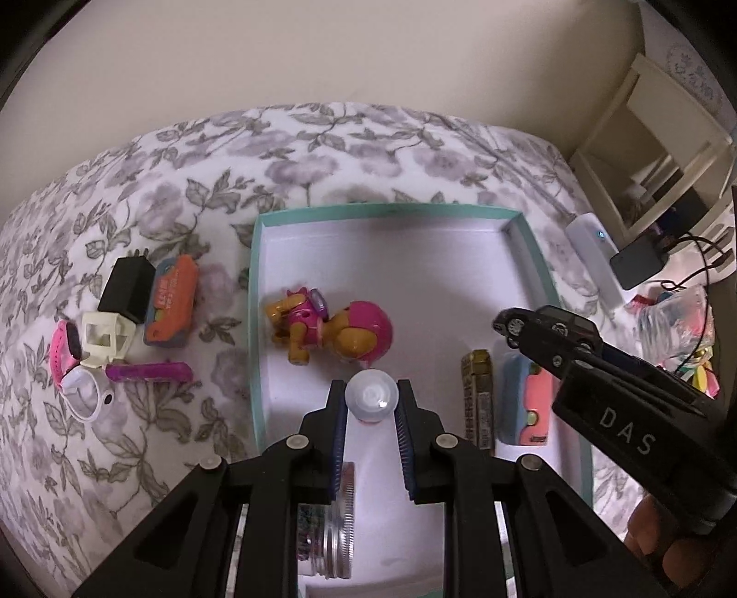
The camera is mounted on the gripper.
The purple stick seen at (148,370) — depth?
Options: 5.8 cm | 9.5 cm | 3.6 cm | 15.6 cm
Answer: 15.6 cm
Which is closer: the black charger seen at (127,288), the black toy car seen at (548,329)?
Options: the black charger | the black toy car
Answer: the black toy car
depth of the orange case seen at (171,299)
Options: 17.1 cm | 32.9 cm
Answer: 17.1 cm
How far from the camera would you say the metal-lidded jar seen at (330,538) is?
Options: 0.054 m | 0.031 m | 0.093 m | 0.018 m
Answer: 0.093 m
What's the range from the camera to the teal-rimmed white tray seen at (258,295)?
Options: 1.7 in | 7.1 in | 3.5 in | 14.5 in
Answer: 7.1 in
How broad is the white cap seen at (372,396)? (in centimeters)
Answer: 1.9 cm
